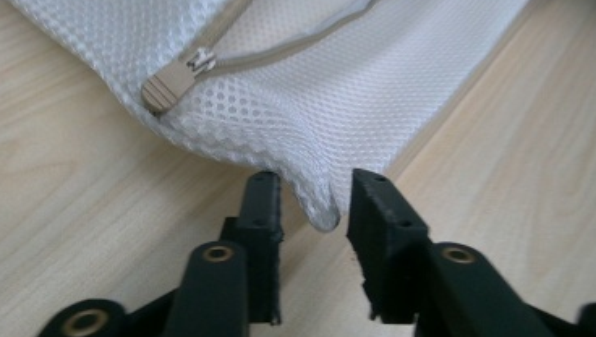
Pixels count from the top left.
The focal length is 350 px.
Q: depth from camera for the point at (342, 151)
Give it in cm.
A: 14.8 cm
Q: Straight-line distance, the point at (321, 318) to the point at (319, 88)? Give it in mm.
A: 100 mm
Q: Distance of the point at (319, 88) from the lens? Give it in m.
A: 0.166 m
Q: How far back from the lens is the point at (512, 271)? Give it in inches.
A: 5.9 in
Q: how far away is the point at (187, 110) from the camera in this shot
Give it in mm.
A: 123 mm
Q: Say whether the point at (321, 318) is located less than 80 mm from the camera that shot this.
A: No
